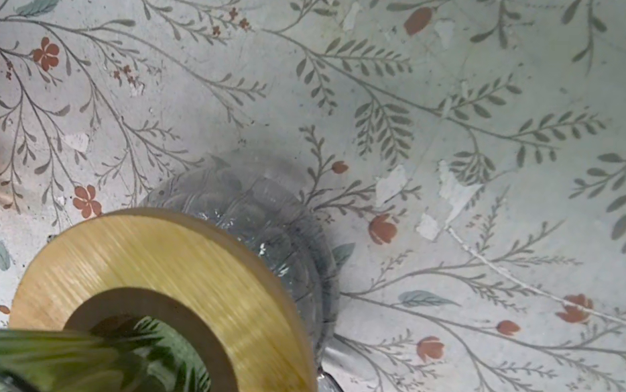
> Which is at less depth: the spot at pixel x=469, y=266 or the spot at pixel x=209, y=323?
The spot at pixel x=209, y=323 is closest.
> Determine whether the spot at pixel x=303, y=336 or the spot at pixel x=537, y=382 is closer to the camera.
The spot at pixel x=303, y=336 is nearer.
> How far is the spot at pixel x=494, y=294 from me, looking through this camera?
21.6 cm or so.
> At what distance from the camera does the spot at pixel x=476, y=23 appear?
Roughly 20.5 cm from the viewpoint.
